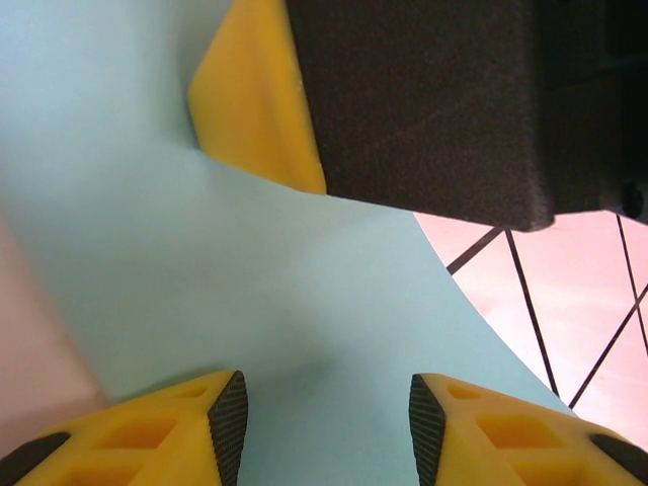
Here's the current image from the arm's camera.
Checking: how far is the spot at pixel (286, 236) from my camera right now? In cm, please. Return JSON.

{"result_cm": 10.3}

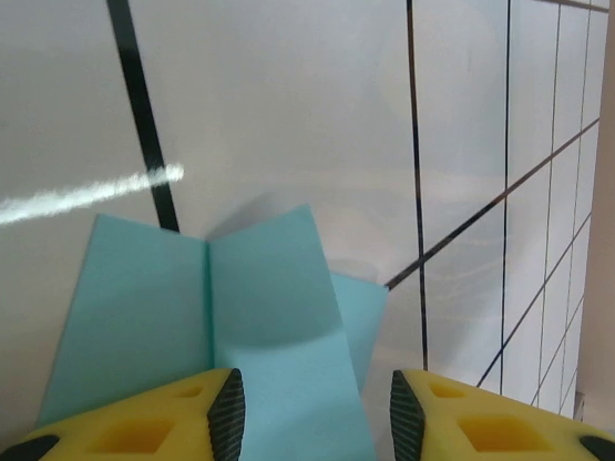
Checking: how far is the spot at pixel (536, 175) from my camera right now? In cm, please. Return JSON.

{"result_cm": 28.3}

